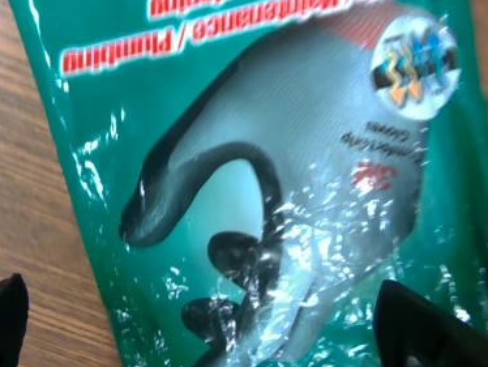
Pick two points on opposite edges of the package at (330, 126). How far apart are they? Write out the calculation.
Real size ≈ 13.9 cm
Edges: (66, 178), (483, 97)
Apparent size = √((483 − 66)² + (178 − 97)²) = 425 px
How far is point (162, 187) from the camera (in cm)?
12.1
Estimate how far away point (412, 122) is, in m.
0.127
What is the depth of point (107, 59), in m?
0.118
